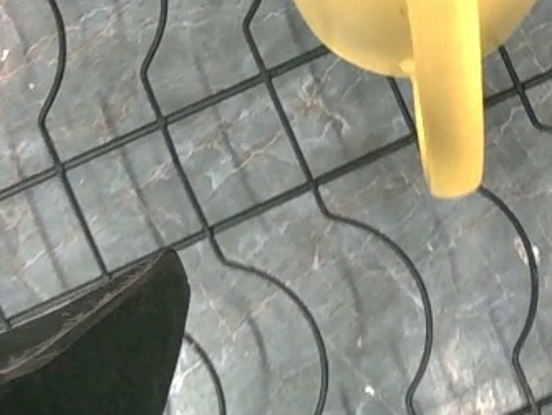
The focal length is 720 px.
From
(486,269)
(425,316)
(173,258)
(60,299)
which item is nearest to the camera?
(173,258)

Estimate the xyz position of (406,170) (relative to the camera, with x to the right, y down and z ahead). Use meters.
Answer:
(0.045, -0.013, 0.240)

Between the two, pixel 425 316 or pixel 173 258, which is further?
pixel 425 316

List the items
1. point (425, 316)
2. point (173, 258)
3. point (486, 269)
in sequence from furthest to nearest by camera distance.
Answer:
1. point (486, 269)
2. point (425, 316)
3. point (173, 258)

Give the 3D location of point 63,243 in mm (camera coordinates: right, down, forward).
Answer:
(-71, 12, 260)

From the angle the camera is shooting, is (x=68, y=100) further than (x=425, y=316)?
Yes

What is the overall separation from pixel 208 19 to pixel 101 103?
0.047 metres

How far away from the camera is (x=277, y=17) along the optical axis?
24.6 cm

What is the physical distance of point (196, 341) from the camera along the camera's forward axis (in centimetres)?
25.3

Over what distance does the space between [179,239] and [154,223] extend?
0.010 metres

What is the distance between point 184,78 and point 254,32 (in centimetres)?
2.9

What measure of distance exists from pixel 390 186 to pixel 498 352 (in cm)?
6.7

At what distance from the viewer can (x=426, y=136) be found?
168 mm

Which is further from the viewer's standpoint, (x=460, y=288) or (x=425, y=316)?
(x=460, y=288)

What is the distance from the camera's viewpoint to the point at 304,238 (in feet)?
0.805

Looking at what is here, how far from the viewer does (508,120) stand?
0.235 metres

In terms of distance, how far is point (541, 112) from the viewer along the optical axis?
23.2 cm

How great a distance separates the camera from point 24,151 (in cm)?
26.2

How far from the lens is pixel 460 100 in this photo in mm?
153

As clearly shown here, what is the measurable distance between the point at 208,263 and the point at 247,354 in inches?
1.33

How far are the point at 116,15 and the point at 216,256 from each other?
0.295 feet

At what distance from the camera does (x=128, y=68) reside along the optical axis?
0.841ft

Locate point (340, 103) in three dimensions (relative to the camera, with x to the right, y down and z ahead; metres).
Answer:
(0.023, -0.035, 0.241)
